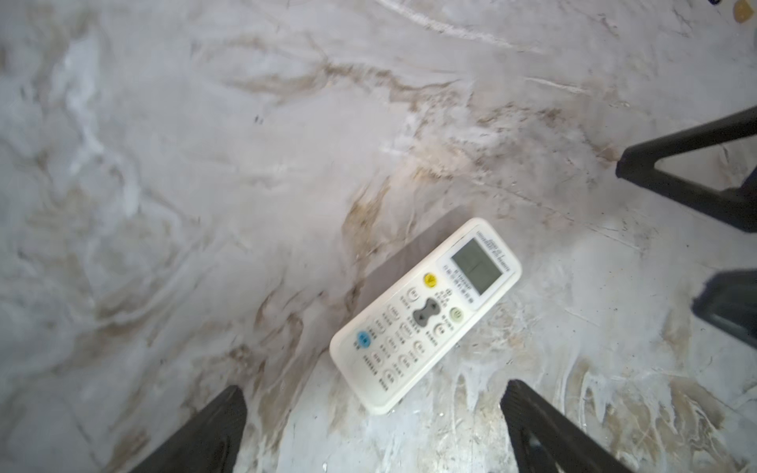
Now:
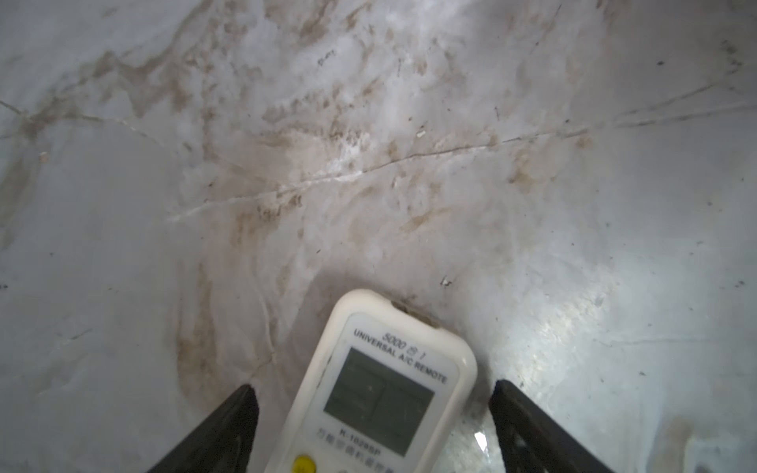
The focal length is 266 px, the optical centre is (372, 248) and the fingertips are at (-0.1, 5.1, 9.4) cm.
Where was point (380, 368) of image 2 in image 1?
[482, 252]
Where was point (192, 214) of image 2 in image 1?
[396, 153]
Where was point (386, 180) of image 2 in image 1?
[492, 193]
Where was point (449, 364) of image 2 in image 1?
[512, 265]
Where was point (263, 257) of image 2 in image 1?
[422, 191]
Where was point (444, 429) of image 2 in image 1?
[501, 292]
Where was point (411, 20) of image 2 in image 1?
[522, 144]
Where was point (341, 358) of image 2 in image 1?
[467, 239]
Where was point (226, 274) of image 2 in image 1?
[399, 187]
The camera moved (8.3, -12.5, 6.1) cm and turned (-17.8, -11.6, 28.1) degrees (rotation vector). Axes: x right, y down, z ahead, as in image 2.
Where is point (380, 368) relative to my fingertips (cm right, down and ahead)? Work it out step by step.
Same point in image 1: (482, 252)
Lens distortion: small
With the camera's turn undone = (482, 252) rotated by (17.8, 11.6, -28.1) degrees = (526, 86)
Parallax in y = 86 - 368 = -282 px
Pixels from centre = 86 - 248 = -162 px
Depth = (focal length · move down - pixels from centre · move ahead) / parallax = (266 · (-12.5) - (-162) · 6.1) / (-282) = (-3325 - (-988.2)) / (-282) = -2336.8 / (-282) = 8.3 cm
Right of the camera ≈ 0.2 cm
Down from the camera ≈ 3.5 cm
Offset = (right, down, depth) - fingertips = (0.2, 3.5, 8.3) - (-0.1, 5.1, 9.4) = (0.3, -1.6, -1.1) cm
Between the fingers? no
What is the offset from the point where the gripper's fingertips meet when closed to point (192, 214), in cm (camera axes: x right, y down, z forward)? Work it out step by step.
Same point in image 1: (396, 153)
Lens distortion: small
With the camera's turn undone = (396, 153) rotated by (17.8, 11.6, -28.1) degrees = (378, 29)
Parallax in x = 378 - 192 = 186 px
Pixels from centre = 378 - 372 = 6 px
Depth = (focal length · move right - pixels from centre · move ahead) / parallax = (266 · 8.3 - 6 · 6.1) / 186 = (2207.8 - 36.6) / 186 = 2171.2 / 186 = 11.7 cm
Right of the camera = (x - centre x) · depth / focal length = (192 - 372) · 11.7 / 266 = -7.9 cm
Down from the camera = (y - centre y) · depth / focal length = (214 - 248) · 11.7 / 266 = -1.5 cm
Offset = (right, down, depth) - fingertips = (-7.9, -1.5, 11.7) - (-0.1, 5.1, 9.4) = (-7.8, -6.6, 2.3) cm
Between the fingers? no
